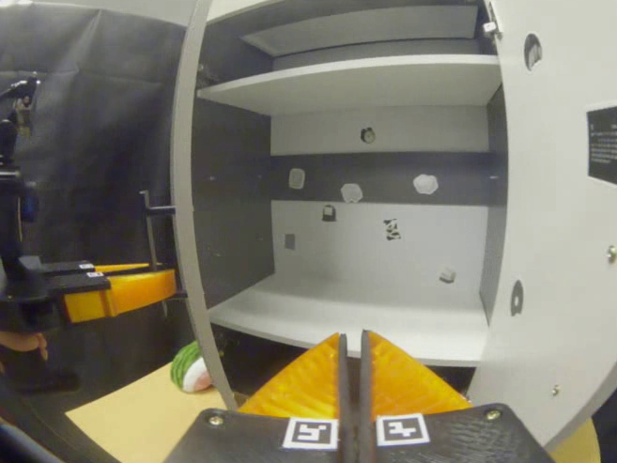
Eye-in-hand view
[request] How far does the camera sit from the surface at (525, 268) (cm)?
[reply] 23.2 cm
[request] How far does the camera sit from the surface at (281, 63) (cm)?
[reply] 69.1 cm
[request] How far does the camera sit from the surface at (415, 345) (cm)?
[reply] 41.6 cm
[request] How far does the camera sit from the surface at (523, 308) (cm)?
[reply] 22.1 cm
[request] How far does the camera sit from the surface at (551, 179) (cm)?
[reply] 17.3 cm
[request] How far does the camera sit from the surface at (481, 236) (cm)?
[reply] 55.5 cm
[request] How far is it from the surface at (523, 308) over to the surface at (596, 277) (cm)?
[reply] 13.8 cm
[request] What distance separates the surface at (596, 277) from the camera (cm)?
[reply] 10.3 cm
